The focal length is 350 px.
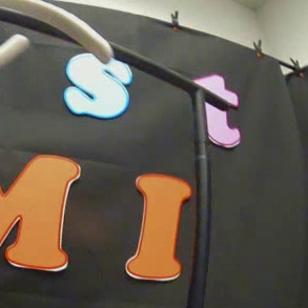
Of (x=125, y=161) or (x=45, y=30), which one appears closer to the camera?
(x=45, y=30)

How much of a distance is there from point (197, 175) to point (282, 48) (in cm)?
179.9

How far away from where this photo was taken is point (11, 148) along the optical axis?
2.709ft

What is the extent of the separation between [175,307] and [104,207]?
1.175 feet

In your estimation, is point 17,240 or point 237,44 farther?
point 237,44

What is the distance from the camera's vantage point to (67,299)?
729 millimetres

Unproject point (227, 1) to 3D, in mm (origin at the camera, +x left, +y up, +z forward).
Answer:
(-536, 1042, 1841)

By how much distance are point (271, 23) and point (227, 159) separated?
1.423 meters

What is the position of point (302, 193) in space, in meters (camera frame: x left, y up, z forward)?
(-0.519, -0.114, 1.077)

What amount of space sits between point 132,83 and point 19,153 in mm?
402

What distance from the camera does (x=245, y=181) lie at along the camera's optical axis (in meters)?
0.999

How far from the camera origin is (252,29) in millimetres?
1831

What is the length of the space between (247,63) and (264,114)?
230 mm

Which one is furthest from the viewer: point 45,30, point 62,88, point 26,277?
point 62,88

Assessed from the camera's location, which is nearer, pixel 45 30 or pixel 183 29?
pixel 45 30

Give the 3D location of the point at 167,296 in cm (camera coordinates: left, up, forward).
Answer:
(-5.7, -41.3, 81.6)

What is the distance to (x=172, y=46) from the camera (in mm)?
1079

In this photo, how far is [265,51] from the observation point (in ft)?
4.320

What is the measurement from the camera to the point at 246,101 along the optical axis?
3.638 feet

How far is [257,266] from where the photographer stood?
3.054ft

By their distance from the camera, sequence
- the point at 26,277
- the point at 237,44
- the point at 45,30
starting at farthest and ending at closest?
the point at 237,44
the point at 26,277
the point at 45,30

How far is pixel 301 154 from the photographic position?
1129mm

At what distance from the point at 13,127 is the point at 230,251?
71.6 cm
